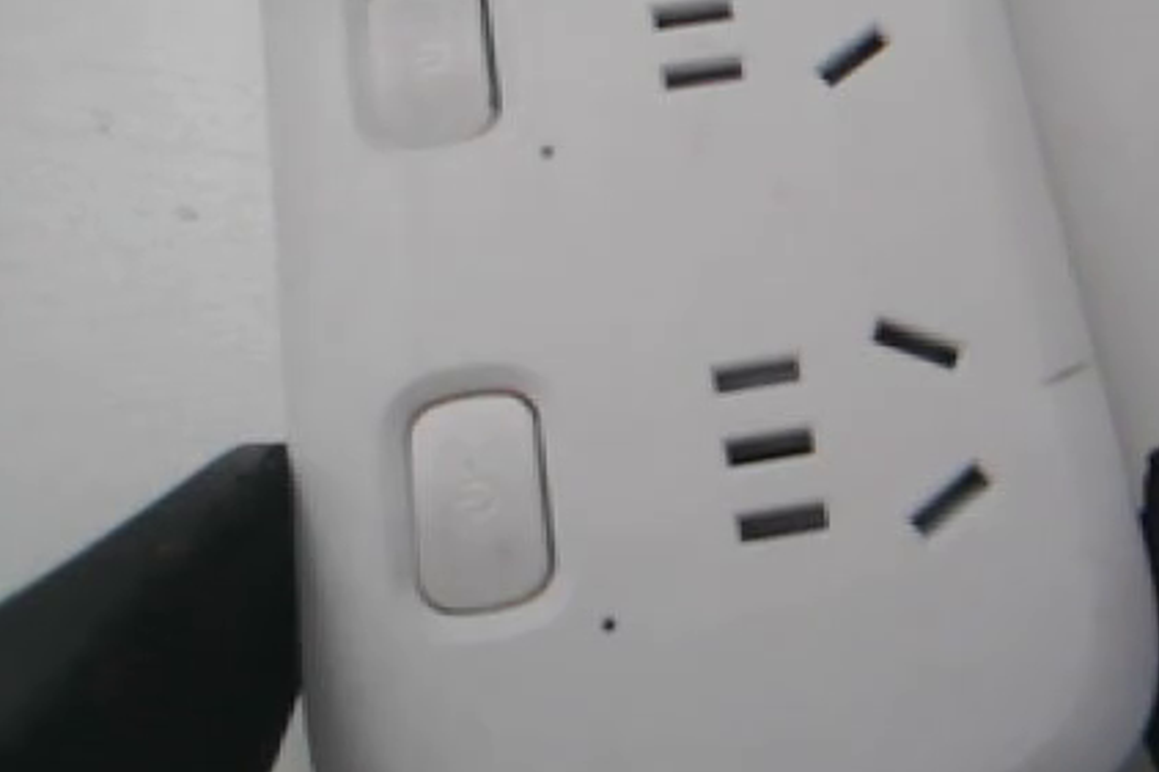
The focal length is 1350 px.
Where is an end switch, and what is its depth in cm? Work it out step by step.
Position in the image: (482, 501)
Edges: (468, 393), (487, 610)
Apparent size = √((487 − 468)² + (610 − 393)²) = 218 px
Real size ≈ 1.7 cm
Depth = focal length × real size / apparent size = 1350 × 1.7 / 218 = 10.5 cm
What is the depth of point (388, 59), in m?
0.12
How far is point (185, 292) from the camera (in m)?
0.15
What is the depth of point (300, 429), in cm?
11.2
